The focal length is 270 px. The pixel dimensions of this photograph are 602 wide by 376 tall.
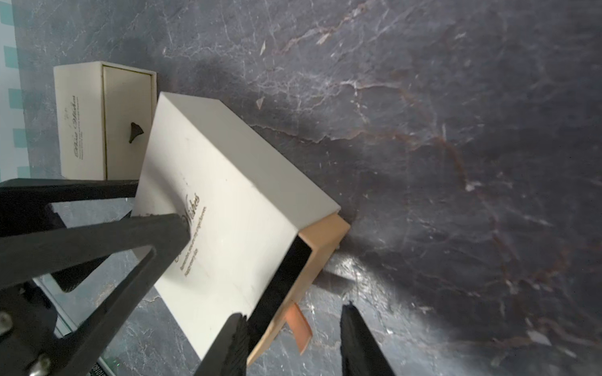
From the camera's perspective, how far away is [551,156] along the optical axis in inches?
3.58

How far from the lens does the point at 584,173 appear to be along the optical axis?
0.287ft

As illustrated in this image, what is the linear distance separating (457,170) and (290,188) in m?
0.07

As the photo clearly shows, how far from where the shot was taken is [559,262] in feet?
0.30

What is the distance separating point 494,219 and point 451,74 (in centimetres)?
5.2

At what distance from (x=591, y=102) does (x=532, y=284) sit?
0.187ft

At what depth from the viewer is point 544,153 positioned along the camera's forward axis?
0.09 meters

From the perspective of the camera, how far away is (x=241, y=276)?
12.0 centimetres

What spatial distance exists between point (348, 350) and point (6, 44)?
642mm

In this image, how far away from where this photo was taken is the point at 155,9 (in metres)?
0.20

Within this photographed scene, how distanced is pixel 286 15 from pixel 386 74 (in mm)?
64

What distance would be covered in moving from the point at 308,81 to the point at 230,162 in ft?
0.18

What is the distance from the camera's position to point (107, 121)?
0.590 feet

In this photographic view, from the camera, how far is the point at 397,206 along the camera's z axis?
119mm

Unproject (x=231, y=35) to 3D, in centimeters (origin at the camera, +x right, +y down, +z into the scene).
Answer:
(-4.3, -8.8, 16.1)

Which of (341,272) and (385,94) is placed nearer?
(385,94)

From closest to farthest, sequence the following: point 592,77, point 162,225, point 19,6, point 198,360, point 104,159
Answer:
point 592,77
point 162,225
point 104,159
point 198,360
point 19,6

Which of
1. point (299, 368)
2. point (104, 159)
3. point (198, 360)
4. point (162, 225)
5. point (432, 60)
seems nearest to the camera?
point (432, 60)

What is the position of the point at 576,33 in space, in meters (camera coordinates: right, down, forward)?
(0.084, -0.044, 0.085)

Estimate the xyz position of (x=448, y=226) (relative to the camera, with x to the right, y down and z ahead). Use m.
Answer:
(0.058, 0.014, 0.109)

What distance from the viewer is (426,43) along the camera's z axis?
0.11 m

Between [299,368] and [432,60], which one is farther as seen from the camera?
[299,368]

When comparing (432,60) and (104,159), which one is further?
(104,159)
